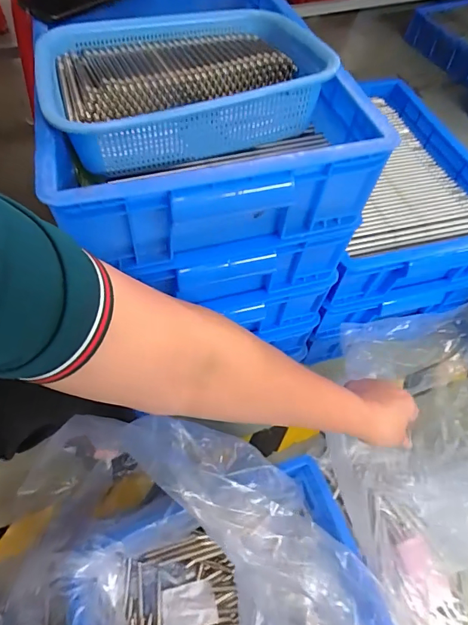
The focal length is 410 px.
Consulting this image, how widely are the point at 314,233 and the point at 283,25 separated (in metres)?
0.24

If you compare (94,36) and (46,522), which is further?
(46,522)

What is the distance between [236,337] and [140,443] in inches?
6.52

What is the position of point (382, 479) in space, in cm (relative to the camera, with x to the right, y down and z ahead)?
(22.0, 24.5, 67.4)

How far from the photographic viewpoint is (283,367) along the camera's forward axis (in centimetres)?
38.3

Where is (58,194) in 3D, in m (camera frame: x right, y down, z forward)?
(-0.130, -0.088, 0.290)

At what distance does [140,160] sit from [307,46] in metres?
0.22

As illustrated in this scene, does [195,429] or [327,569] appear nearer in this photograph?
[327,569]

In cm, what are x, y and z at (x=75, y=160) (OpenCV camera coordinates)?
(-15.2, -14.6, 37.0)

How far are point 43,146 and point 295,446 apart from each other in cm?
59.0

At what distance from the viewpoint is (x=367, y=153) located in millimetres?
341

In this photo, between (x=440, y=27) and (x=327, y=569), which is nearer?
(x=327, y=569)

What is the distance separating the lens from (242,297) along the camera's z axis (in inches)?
19.77

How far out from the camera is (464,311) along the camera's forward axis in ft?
2.43

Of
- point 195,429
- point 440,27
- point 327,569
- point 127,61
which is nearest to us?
point 327,569

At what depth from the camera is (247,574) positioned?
0.43 metres

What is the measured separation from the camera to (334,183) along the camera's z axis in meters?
0.37

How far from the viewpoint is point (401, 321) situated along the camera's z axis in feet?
2.36

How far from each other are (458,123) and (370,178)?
1.09 meters

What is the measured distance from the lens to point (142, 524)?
54.3cm

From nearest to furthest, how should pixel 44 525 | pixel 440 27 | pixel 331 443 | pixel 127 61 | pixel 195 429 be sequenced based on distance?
pixel 127 61 < pixel 195 429 < pixel 44 525 < pixel 331 443 < pixel 440 27

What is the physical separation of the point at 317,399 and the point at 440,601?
40.2cm

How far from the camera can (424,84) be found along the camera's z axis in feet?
4.59
